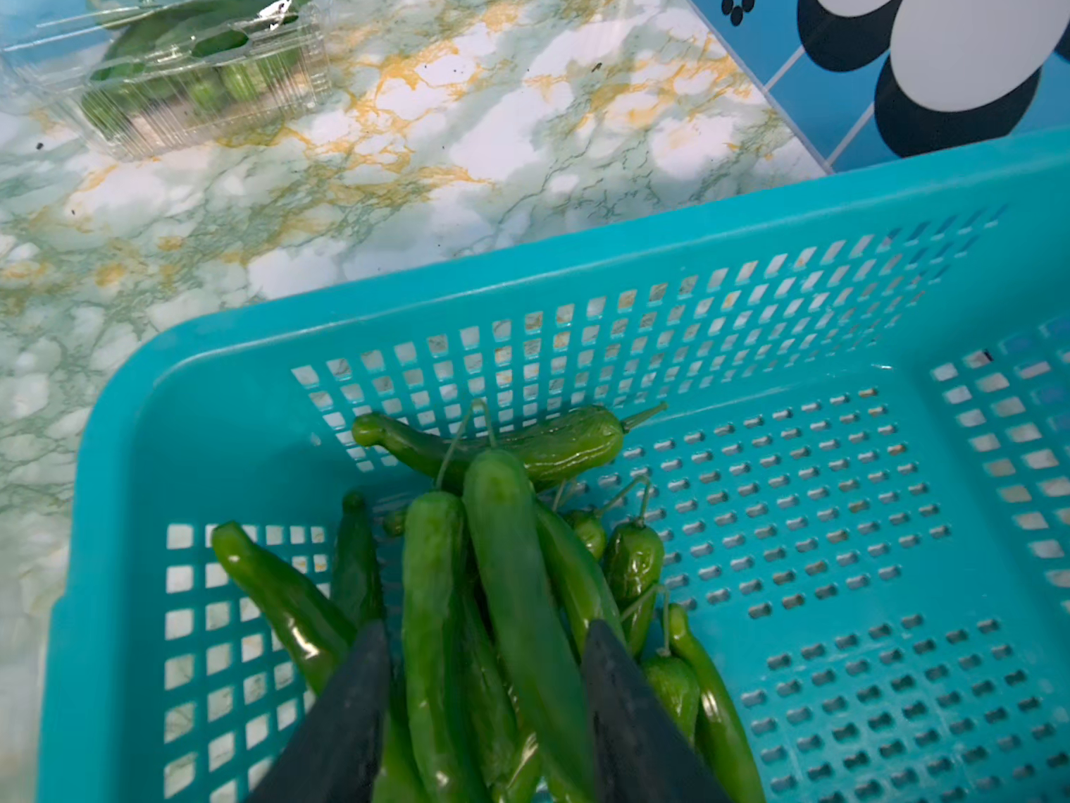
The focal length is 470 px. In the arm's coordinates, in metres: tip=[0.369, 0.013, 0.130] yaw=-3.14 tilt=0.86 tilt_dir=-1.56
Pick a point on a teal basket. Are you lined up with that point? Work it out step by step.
Teal basket: at (868, 256)
Going straight down, the gripper lands at: (472, 632)
Offset right in the image ≈ 0.134 m
Offset up in the image ≈ 0.110 m
Image right, in the arm's axes = (cos(yaw), sin(yaw)) = (cos(-3.14), sin(-3.14)) = (-1.000, -0.002)
Image up, in the arm's axes = (-sin(yaw), cos(yaw)) = (0.002, -1.000)
Move = offset right · image right + offset up · image up = 0.134 · (-1.000, -0.002) + 0.110 · (0.002, -1.000) = (-0.134, -0.110) m
Target = tip + move = (0.369, 0.013) + (-0.134, -0.110) = (0.235, -0.097) m
Length of the move = √((-0.134)² + (-0.110)²) = 0.173 m
Lined up (within 0.02 m)? 0.173 ≥ 0.02, so no
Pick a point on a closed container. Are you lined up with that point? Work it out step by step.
Closed container: at (179, 59)
Going straight down, the gripper lands at: (472, 632)
Offset right in the image ≈ -0.164 m
Offset up in the image ≈ 0.259 m
Image right, in the arm's axes = (cos(yaw), sin(yaw)) = (cos(-3.14), sin(-3.14)) = (-1.000, -0.002)
Image up, in the arm's axes = (-sin(yaw), cos(yaw)) = (0.002, -1.000)
Move = offset right · image right + offset up · image up = -0.164 · (-1.000, -0.002) + 0.259 · (0.002, -1.000) = (0.165, -0.259) m
Target = tip + move = (0.369, 0.013) + (0.165, -0.259) = (0.534, -0.246) m
Length of the move = √(0.165² + (-0.259)²) = 0.307 m
Lined up (within 0.02 m)? 0.307 ≥ 0.02, so no
